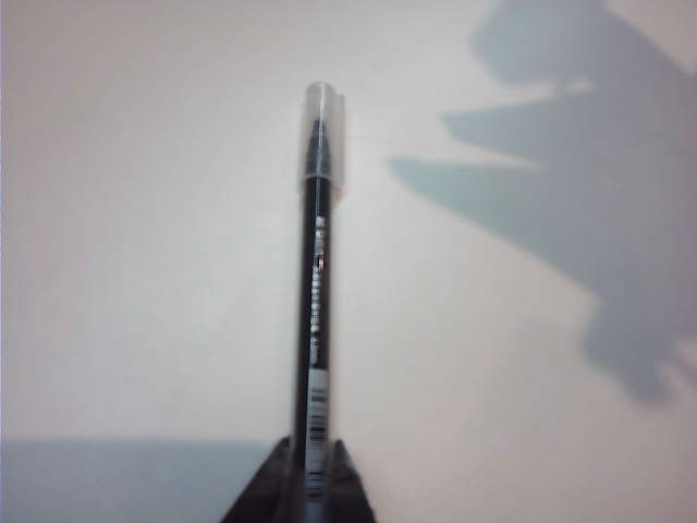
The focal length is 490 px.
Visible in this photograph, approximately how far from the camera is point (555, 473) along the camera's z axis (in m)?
0.111

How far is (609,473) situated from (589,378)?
2.2 centimetres

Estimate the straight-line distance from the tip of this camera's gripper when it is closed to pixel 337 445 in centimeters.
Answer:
1.1

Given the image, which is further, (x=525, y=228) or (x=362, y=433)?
(x=525, y=228)

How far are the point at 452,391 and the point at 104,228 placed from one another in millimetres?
98

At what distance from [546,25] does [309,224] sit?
0.435ft

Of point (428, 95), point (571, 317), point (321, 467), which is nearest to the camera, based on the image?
point (321, 467)

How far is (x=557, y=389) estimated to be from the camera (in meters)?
0.120

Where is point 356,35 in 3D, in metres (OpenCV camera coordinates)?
(0.000, -0.082, 0.178)

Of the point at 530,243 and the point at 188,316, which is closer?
the point at 188,316

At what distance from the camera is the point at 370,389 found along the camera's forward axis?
0.381 feet

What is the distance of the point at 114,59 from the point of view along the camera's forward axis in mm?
161

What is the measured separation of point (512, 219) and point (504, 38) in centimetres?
8.2

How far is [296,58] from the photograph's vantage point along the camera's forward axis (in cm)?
16.9

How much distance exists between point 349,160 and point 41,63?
0.337 ft

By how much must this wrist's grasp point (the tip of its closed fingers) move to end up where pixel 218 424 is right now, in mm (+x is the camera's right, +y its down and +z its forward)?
(-21, -2, 14)

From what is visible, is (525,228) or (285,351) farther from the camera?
(525,228)

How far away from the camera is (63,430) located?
10.6 centimetres

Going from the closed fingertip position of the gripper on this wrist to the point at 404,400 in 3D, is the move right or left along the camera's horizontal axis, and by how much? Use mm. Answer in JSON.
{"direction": "right", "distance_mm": 20}

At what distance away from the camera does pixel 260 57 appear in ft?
0.550

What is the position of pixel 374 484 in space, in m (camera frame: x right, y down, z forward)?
(0.003, 0.047, 0.106)

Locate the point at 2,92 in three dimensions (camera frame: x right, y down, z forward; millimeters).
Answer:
(-108, -52, 149)

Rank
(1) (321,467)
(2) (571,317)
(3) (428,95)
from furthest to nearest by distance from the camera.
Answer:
(3) (428,95)
(2) (571,317)
(1) (321,467)

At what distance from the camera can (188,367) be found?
115mm

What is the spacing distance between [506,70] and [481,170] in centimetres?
4.9

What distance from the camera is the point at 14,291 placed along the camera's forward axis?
119 mm
